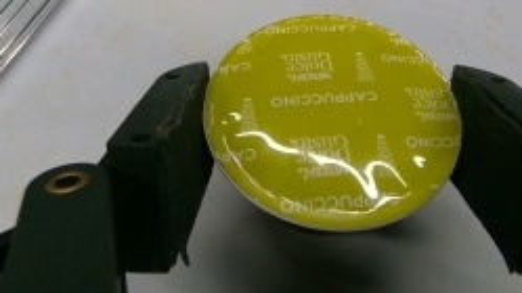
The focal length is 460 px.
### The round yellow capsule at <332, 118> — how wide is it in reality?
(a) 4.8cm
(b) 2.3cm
a

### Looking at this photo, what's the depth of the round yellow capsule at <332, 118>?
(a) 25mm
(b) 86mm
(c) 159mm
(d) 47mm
b

